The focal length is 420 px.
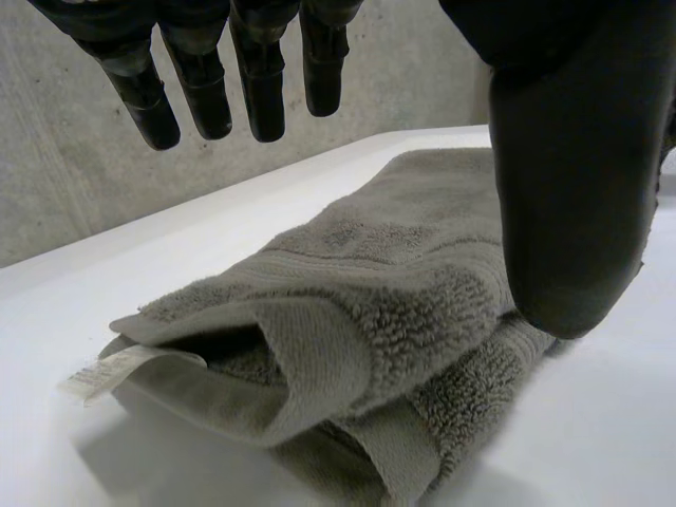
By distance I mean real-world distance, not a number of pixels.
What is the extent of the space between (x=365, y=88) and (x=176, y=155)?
18.46 inches

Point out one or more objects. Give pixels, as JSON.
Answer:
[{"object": "white label", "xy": [107, 370]}, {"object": "towel", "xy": [370, 306]}]

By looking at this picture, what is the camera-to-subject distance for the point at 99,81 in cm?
56.1

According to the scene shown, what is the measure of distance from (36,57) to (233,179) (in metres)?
0.308

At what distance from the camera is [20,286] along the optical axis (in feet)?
1.478

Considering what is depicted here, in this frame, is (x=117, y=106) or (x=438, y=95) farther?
(x=438, y=95)

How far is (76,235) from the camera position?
0.569m

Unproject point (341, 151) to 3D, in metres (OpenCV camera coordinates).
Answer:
(0.005, -0.213, 0.838)

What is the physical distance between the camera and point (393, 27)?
94.8 centimetres

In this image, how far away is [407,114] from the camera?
103.0cm

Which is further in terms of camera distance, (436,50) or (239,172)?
(436,50)

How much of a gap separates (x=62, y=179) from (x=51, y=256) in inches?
4.14

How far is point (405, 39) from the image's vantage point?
0.983 metres

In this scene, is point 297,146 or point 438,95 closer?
point 297,146

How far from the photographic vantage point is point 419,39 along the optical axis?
1024 millimetres

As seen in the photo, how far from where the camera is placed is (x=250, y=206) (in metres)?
0.580

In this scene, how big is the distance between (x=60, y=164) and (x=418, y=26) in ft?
2.814

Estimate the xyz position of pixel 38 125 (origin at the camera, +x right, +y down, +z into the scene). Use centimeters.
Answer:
(-38.2, -16.8, 52.2)
